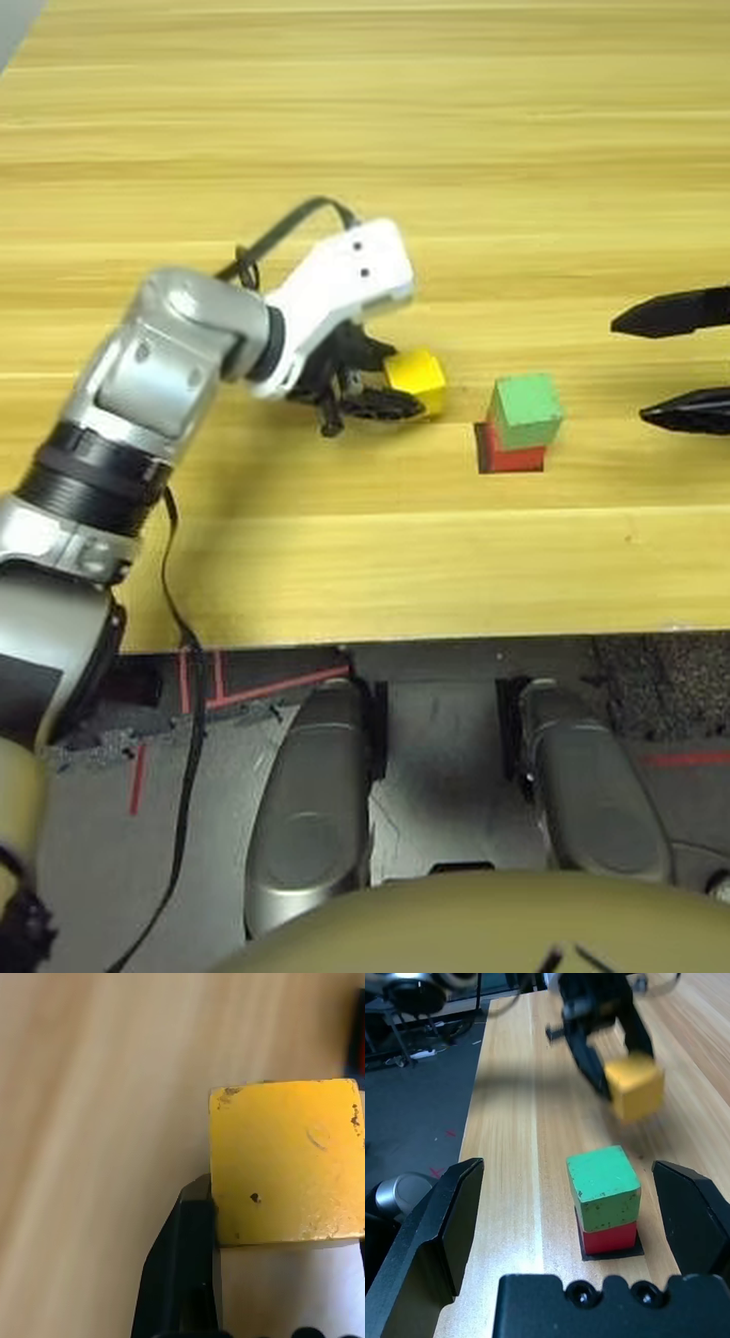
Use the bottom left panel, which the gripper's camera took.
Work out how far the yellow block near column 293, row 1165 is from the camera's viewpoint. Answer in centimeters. 10.6 cm
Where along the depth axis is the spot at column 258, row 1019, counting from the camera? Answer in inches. 8.3 in
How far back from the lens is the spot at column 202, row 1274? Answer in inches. 3.4 in
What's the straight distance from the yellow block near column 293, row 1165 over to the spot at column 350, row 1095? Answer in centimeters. 2.6 cm
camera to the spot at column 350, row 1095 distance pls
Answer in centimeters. 11.0 cm
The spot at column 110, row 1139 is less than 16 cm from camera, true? no
